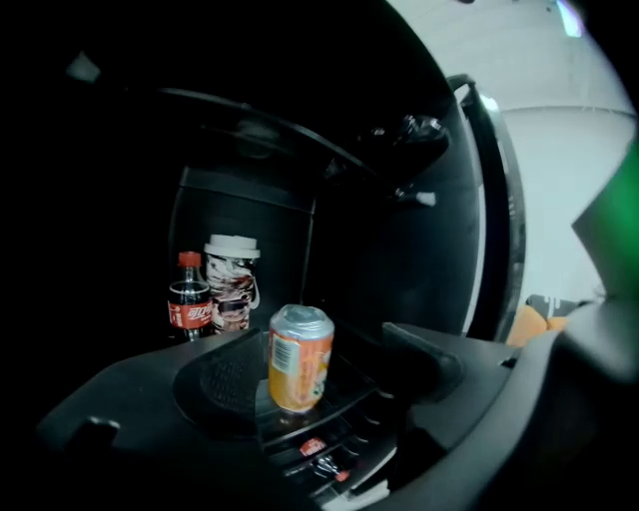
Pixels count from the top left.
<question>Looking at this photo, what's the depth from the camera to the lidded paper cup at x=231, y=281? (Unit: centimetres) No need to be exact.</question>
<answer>About 20 centimetres.</answer>
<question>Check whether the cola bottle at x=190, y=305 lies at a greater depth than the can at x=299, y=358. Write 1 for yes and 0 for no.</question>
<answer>1</answer>
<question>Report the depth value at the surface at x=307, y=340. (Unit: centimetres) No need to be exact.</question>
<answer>12 centimetres from the camera.</answer>
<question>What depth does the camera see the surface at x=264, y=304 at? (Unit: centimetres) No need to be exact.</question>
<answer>Estimated at 30 centimetres.</answer>
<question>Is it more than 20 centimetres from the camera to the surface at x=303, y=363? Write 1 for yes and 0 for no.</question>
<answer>0</answer>
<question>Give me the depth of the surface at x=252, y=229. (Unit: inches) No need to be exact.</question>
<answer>Depth: 11 inches.</answer>
